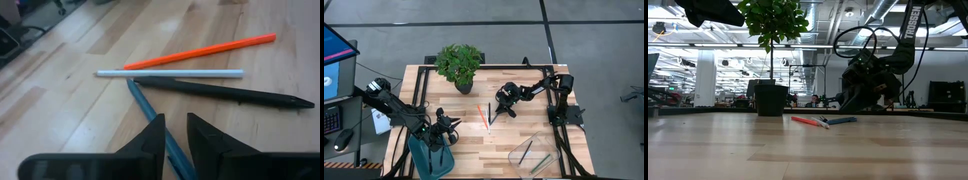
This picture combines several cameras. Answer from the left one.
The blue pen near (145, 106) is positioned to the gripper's left.
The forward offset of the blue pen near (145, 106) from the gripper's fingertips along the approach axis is 0.037 m.
